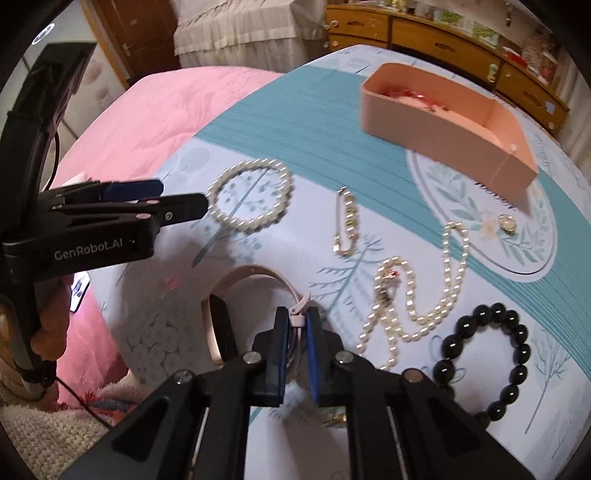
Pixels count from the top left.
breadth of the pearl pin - 1.6 centimeters
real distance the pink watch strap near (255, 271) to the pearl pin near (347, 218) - 7.3 centimeters
